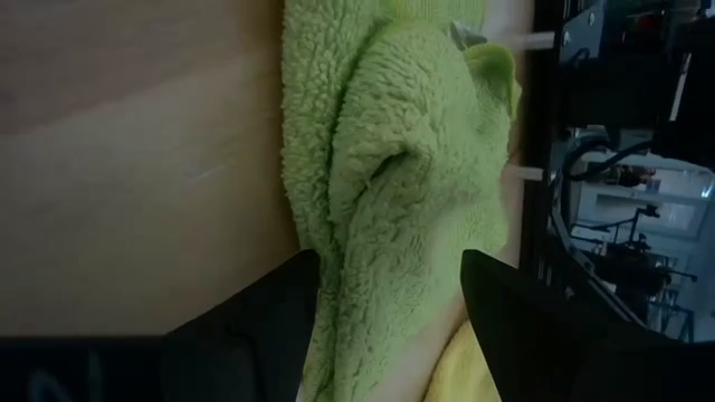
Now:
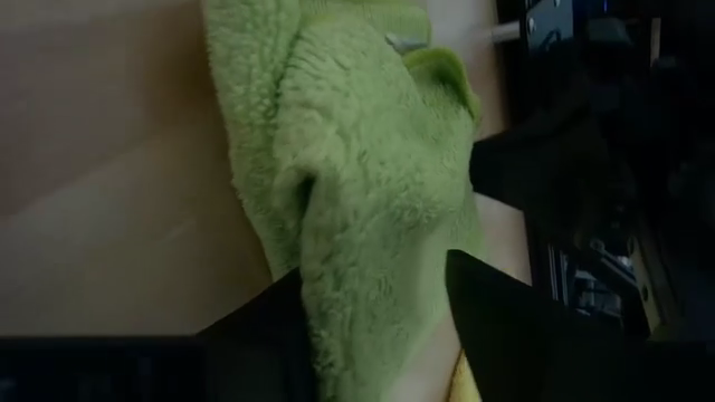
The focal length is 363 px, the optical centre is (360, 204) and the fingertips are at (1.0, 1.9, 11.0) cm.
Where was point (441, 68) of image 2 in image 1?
[495, 64]
